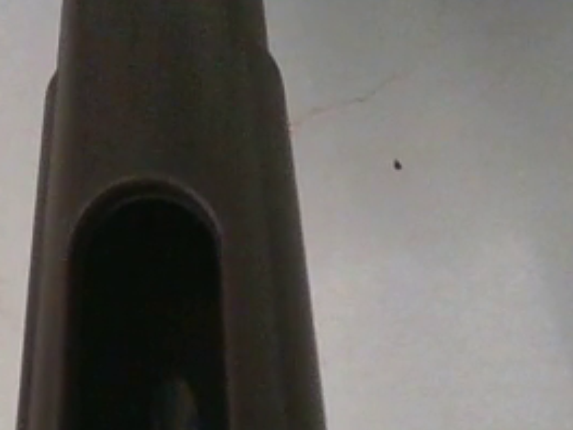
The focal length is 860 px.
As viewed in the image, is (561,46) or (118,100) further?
(561,46)

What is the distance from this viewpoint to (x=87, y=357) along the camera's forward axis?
0.060 m

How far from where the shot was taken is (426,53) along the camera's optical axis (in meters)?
0.201

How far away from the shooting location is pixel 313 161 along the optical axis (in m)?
0.208

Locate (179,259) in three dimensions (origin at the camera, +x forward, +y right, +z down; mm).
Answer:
(66, -8, 3)

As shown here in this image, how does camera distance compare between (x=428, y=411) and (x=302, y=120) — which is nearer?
(x=428, y=411)

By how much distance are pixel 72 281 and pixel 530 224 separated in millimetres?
134

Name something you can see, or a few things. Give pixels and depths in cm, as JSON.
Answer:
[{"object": "brush", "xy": [159, 59], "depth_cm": 7.1}]

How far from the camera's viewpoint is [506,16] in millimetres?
193

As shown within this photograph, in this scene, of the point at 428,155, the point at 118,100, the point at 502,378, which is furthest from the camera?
the point at 428,155

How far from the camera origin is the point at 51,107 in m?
0.075

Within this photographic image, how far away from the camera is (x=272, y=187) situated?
68 millimetres

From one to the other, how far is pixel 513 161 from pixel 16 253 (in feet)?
0.481

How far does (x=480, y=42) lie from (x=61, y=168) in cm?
14.5

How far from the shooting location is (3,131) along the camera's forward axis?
269mm

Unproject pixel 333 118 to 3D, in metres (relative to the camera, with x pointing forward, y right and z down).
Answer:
(0.208, 0.010, -0.023)

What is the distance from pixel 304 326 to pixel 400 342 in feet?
0.409

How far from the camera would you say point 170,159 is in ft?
0.214
